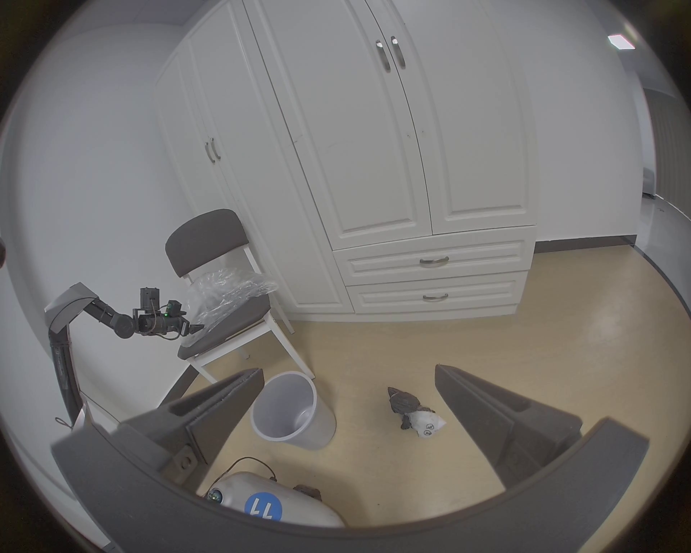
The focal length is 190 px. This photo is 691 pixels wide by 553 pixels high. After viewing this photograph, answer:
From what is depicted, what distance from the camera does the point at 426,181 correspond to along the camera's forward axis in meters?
0.527

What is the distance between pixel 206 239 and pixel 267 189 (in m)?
0.355

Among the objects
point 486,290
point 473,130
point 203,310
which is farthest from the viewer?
point 486,290

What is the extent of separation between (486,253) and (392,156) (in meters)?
0.472

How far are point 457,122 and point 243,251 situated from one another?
1.083 metres

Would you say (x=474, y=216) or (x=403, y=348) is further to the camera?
(x=403, y=348)

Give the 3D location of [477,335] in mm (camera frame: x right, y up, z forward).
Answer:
(579, -257, 697)

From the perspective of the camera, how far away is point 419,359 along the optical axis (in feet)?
2.339

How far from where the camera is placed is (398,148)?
0.492m

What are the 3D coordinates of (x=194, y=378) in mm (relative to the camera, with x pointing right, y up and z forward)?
(-1007, -675, 935)

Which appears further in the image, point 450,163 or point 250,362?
point 250,362

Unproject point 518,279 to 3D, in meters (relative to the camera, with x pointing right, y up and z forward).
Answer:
(0.705, -0.009, 0.592)

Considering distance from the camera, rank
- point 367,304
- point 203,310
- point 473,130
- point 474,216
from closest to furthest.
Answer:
point 473,130, point 474,216, point 203,310, point 367,304

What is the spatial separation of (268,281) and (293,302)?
414mm

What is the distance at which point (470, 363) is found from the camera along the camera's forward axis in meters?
0.613

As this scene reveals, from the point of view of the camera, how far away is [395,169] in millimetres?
533

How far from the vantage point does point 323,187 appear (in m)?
0.632

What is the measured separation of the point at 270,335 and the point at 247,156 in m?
1.005

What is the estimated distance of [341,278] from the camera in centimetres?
85.3

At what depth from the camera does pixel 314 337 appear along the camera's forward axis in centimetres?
101.1

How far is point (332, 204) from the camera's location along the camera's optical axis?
661 mm

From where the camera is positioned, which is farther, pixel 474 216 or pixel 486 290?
pixel 486 290

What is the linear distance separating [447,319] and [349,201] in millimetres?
693
